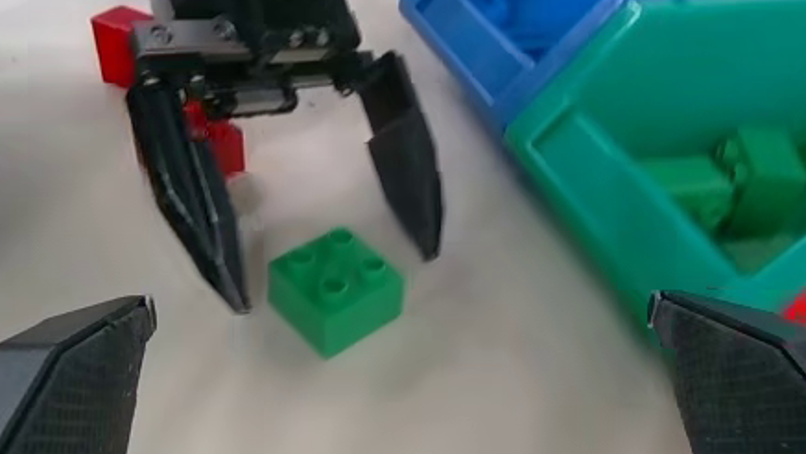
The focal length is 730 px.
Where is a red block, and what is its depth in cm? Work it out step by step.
Position in the image: (113, 24)
Opposite edges: (105, 81), (124, 8)
Apparent size = sqrt((124 - 105)^2 + (81 - 8)^2) = 75 px
Physical size: about 3.5 cm
Depth = focal length * physical size / apparent size = 730 * 3.5 / 75 = 34.1 cm
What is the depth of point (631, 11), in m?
0.24
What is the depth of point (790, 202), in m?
0.26
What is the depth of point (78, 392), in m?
0.07
